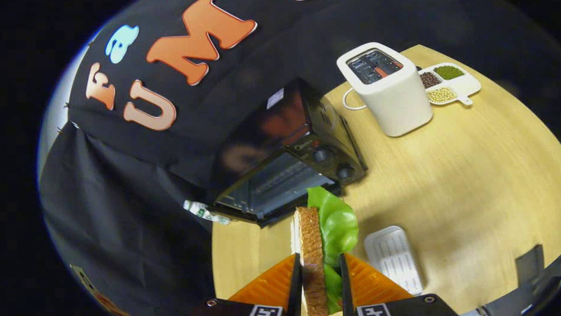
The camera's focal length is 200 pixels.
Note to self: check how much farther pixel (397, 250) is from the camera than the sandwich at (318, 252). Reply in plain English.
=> It's 4.3 inches deeper.
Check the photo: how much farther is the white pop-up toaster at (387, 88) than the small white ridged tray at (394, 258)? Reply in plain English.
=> By about 1.5 inches.
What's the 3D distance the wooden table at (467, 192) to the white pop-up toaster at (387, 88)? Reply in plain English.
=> That's roughly 9.8 inches.
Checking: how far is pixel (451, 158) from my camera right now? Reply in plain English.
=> Approximately 10.2 inches.
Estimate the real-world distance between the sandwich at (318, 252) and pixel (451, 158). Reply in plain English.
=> About 12.8 inches.
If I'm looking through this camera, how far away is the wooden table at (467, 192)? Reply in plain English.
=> Depth: 8.2 inches.
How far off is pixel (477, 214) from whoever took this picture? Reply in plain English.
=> The depth is 6.9 inches.
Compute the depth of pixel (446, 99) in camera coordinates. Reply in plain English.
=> Looks like 11.9 inches.
